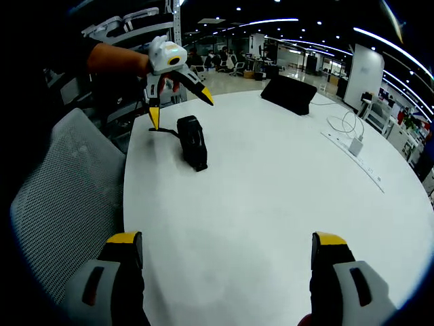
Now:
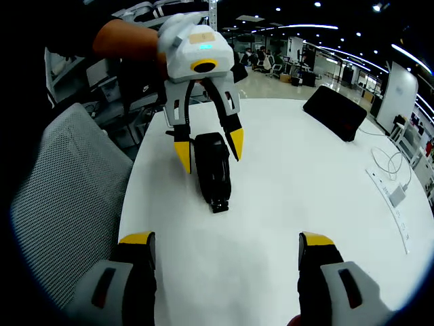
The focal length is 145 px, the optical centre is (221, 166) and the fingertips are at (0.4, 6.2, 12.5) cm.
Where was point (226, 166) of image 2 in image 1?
[201, 135]
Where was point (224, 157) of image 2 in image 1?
[199, 129]
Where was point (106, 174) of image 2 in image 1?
[103, 169]
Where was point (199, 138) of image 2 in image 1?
[179, 120]
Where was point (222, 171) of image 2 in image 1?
[198, 137]
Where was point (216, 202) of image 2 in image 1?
[198, 163]
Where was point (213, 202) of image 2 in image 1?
[195, 164]
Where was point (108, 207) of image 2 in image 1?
[106, 200]
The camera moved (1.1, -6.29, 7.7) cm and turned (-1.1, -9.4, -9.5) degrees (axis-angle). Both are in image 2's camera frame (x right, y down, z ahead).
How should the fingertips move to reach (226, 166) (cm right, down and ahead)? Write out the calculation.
Match in image 1: (201, 135)
Lens distortion: small
With the camera's turn undone = (201, 135) rotated by (1.1, 9.4, 9.5) degrees = (230, 131)
Disparity in y = 131 - 166 = -35 px
Pixels from centre = 131 - 166 = -35 px
Depth = (focal length * move down - pixels from centre * move ahead) / disparity = (145 * (-6.29) - (-35) * 7.7) / (-35) = (-912.05 - (-269.5)) / (-35) = -642.55 / (-35) = 18.4 cm
Right of the camera = (x - centre x) * depth / focal length = (226 - 221) * 18.4 / 145 = 0.6 cm
Down from the camera = (y - centre y) * depth / focal length = (166 - 166) * 18.4 / 145 = 0.0 cm
Offset = (right, down, depth) - fingertips = (0.6, 0.0, 18.4) - (0.4, 6.2, 12.5) = (0.2, -6.2, 5.9) cm
If I closed now, would that point be between the fingertips? no
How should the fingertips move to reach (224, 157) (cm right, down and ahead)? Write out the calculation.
Match in image 1: (199, 129)
Lens distortion: small
With the camera's turn undone = (199, 129) rotated by (1.1, 9.4, 9.5) degrees = (229, 125)
Disparity in y = 125 - 157 = -32 px
Pixels from centre = 125 - 166 = -41 px
Depth = (focal length * move down - pixels from centre * move ahead) / disparity = (145 * (-6.29) - (-41) * 7.7) / (-32) = (-912.05 - (-315.7)) / (-32) = -596.35 / (-32) = 18.6 cm
Right of the camera = (x - centre x) * depth / focal length = (224 - 221) * 18.6 / 145 = 0.4 cm
Down from the camera = (y - centre y) * depth / focal length = (157 - 166) * 18.6 / 145 = -1.2 cm
Offset = (right, down, depth) - fingertips = (0.4, -1.2, 18.6) - (0.4, 6.2, 12.5) = (0.0, -7.4, 6.1) cm
If I closed now, would that point be between the fingertips? no
